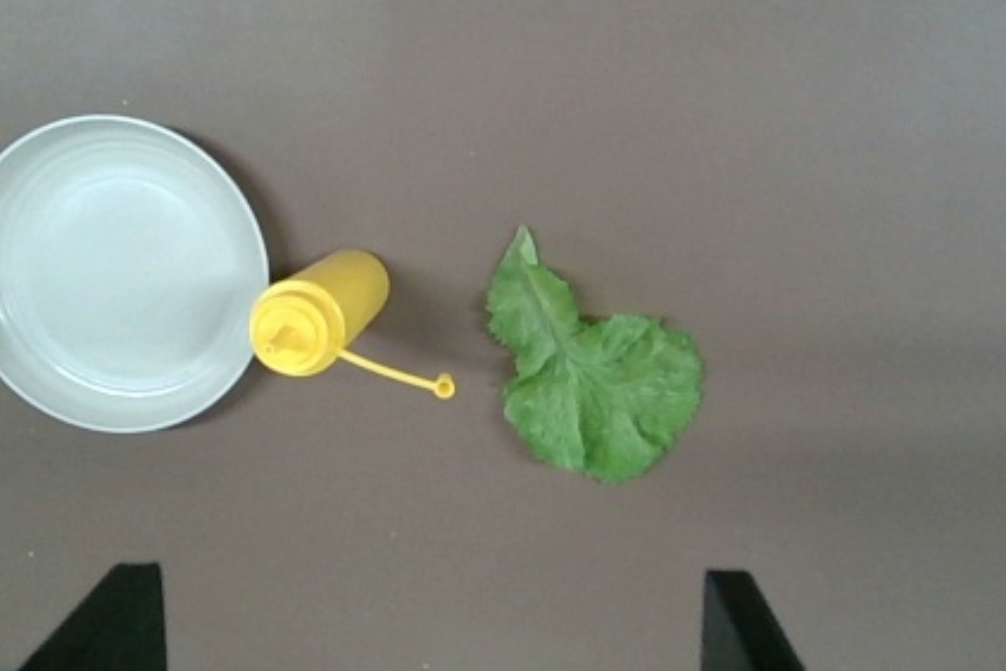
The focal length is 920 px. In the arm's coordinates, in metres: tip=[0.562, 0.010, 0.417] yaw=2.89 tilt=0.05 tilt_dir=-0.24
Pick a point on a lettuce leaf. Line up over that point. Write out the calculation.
Lettuce leaf: at (605, 393)
Where the gripper would land: (511, 275)
Error right in the picture ≈ 0.058 m
Error up in the picture ≈ -0.075 m
Picture right, in the arm's axes = (cos(yaw), sin(yaw)) = (cos(2.89), sin(2.89)) = (-0.969, 0.249)
Picture up, in the arm's axes = (-sin(yaw), cos(yaw)) = (-0.249, -0.969)
Move = error right · picture right + error up · picture up = 0.058 · (-0.969, 0.249) + (-0.075) · (-0.249, -0.969) = (-0.038, 0.087) m
Target = tip + move = (0.562, 0.010) + (-0.038, 0.087) = (0.524, 0.097) m
Distance to move = √((-0.038)² + 0.087²) = 0.095 m
Lined up to begin with (within 0.02 m)? 0.095 ≥ 0.02, so no
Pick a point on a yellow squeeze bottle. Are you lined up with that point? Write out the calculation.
Yellow squeeze bottle: at (310, 317)
Where the gripper would land: (511, 275)
Error right in the picture ≈ -0.091 m
Error up in the picture ≈ -0.001 m
Picture right, in the arm's axes = (cos(yaw), sin(yaw)) = (cos(2.89), sin(2.89)) = (-0.969, 0.249)
Picture up, in the arm's axes = (-sin(yaw), cos(yaw)) = (-0.249, -0.969)
Move = error right · picture right + error up · picture up = -0.091 · (-0.969, 0.249) + (-0.001) · (-0.249, -0.969) = (0.088, -0.022) m
Target = tip + move = (0.562, 0.010) + (0.088, -0.022) = (0.650, -0.012) m
Distance to move = √(0.088² + (-0.022)²) = 0.091 m
Lined up (within 0.02 m)? 0.091 ≥ 0.02, so no
